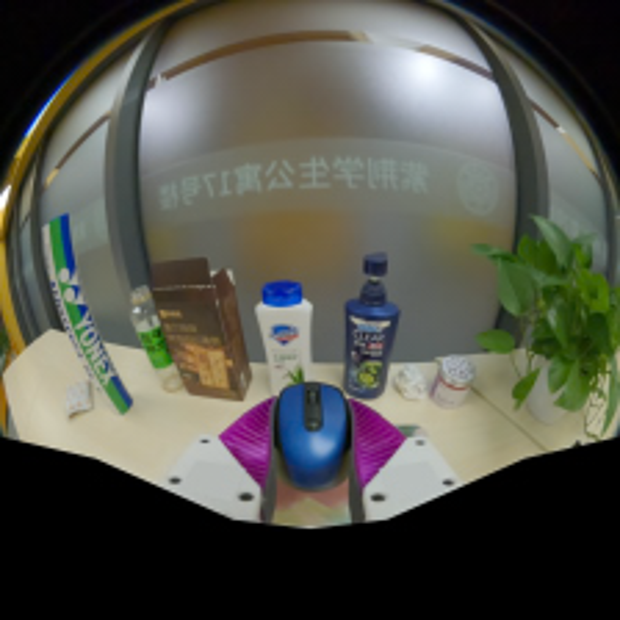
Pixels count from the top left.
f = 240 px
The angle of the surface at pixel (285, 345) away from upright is 1 deg.
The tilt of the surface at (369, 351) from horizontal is 90 deg.
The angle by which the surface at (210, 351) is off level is 89 deg.
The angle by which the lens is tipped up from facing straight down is 63 deg.
